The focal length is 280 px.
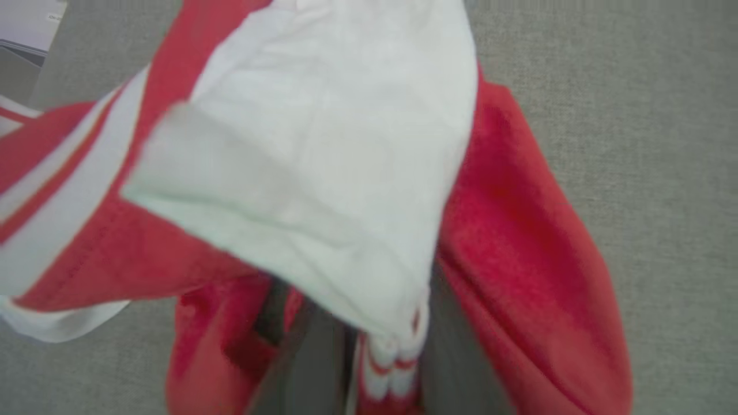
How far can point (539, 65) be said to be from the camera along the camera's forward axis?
0.383 feet

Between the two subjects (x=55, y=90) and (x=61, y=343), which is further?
(x=55, y=90)

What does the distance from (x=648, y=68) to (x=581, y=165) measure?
0.06 meters

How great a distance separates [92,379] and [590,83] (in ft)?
0.79

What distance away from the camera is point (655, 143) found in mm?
109

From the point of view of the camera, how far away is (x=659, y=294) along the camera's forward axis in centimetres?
10.0

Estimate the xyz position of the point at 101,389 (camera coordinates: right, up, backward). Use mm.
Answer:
(-109, -78, -107)

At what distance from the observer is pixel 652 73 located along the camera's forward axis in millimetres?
115

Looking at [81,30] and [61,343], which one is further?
[81,30]

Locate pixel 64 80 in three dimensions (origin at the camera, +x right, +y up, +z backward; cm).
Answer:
(-16.0, 6.2, -14.0)

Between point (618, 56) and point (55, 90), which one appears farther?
point (55, 90)

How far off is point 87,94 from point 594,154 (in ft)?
0.77

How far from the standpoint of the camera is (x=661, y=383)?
0.10 m

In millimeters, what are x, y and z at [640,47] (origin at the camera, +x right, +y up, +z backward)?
(120, 66, -117)

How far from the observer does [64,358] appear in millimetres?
111

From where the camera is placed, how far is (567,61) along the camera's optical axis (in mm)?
117

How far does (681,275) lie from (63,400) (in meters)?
0.26

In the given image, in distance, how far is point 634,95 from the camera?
0.11 meters

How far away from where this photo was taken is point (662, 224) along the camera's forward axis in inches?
4.09

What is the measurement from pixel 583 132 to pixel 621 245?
0.150 ft

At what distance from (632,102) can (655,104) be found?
0.033ft
